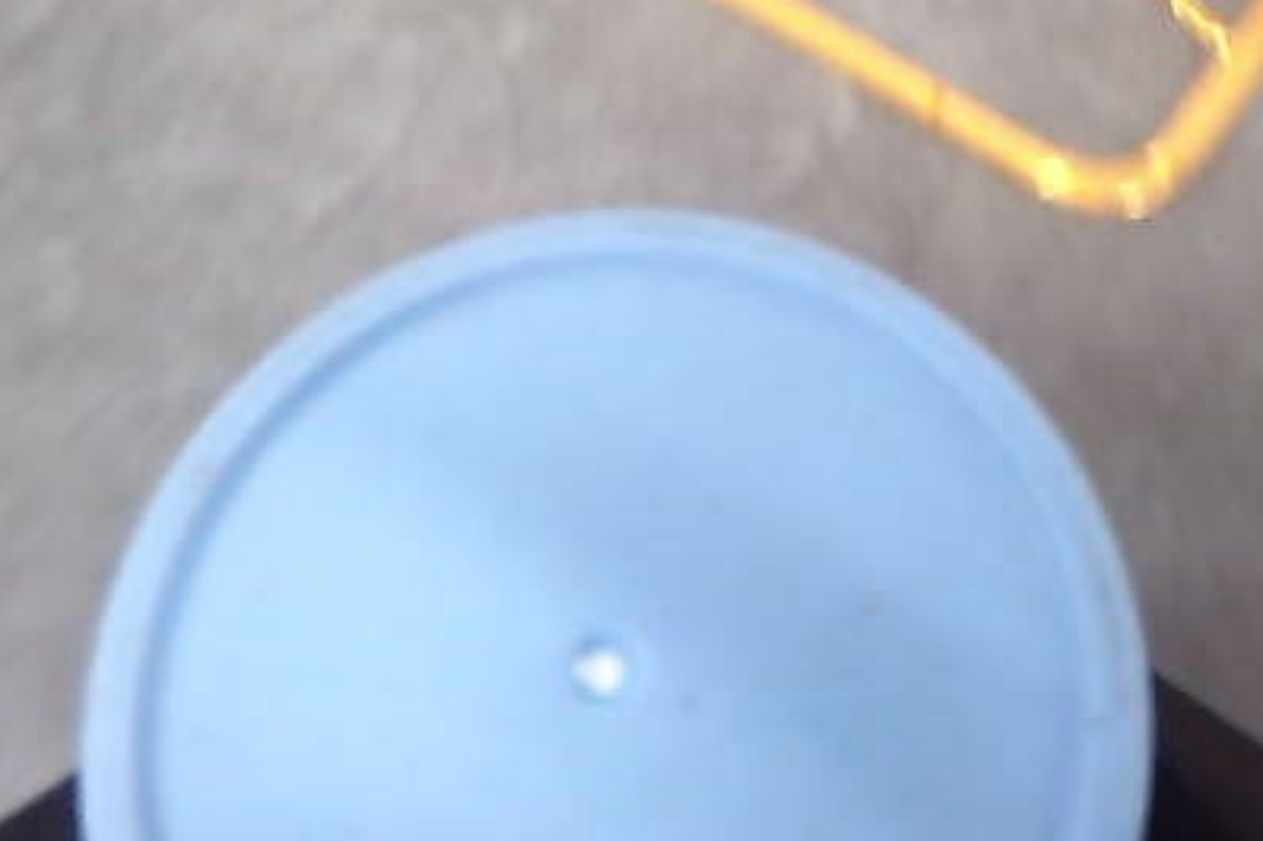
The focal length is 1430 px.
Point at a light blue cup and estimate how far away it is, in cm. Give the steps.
Location: (617, 725)
Edges: (96, 668), (1143, 668)
Apparent size = 1143 - 96 = 1047 px
True size ≈ 5.9 cm
Distance from the camera = focal length · true size / apparent size = 1430 · 5.9 / 1047 = 8.1 cm
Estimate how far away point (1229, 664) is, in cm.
18.0
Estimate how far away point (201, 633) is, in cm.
8.3
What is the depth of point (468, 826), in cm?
7.8
